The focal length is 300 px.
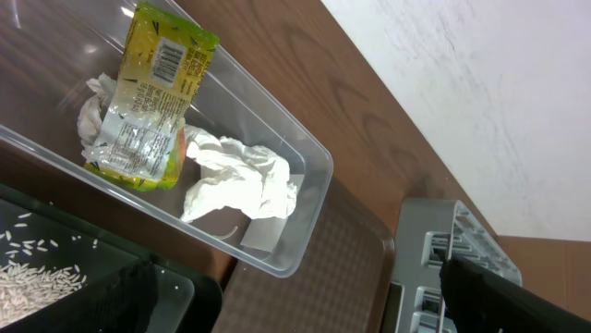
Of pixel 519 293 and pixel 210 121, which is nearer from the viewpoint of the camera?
pixel 519 293

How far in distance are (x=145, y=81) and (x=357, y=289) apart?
421 mm

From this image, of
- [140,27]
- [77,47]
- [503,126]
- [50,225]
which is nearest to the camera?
[140,27]

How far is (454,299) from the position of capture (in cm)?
8.5

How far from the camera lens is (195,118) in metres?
0.303

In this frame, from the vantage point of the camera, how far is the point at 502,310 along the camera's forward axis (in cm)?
6.6

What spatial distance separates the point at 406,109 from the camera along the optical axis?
627mm

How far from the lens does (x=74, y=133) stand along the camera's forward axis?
0.244 meters

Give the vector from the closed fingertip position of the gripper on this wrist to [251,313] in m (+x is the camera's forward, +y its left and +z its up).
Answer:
(0.247, 0.052, -0.133)

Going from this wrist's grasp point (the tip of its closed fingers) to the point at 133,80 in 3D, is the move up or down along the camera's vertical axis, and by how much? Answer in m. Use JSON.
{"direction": "up", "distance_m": 0.093}

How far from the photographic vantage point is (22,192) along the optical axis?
219 millimetres

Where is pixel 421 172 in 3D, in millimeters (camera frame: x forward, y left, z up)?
(663, -274, -12)

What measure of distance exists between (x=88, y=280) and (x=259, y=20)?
1.115ft

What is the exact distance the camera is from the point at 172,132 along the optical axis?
22.6 cm

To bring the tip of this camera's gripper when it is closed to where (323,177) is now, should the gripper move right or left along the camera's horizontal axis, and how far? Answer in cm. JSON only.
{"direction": "right", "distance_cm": 2.8}

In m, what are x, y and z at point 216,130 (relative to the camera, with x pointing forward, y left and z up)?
(0.315, 0.085, 0.038)

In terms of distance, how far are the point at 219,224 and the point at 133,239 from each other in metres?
0.084

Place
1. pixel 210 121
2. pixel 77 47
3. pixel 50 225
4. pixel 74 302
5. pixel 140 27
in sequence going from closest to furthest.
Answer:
pixel 74 302
pixel 140 27
pixel 50 225
pixel 77 47
pixel 210 121

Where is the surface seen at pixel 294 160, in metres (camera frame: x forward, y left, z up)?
(0.324, 0.004, 0.007)

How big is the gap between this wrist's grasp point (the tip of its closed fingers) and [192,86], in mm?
182

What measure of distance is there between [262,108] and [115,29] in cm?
15.0

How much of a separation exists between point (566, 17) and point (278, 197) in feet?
1.434

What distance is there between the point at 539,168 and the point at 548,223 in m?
0.302

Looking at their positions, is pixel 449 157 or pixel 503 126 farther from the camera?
pixel 449 157

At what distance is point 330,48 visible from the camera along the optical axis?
0.480 meters

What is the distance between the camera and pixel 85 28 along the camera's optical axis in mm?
253

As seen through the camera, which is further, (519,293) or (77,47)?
(77,47)
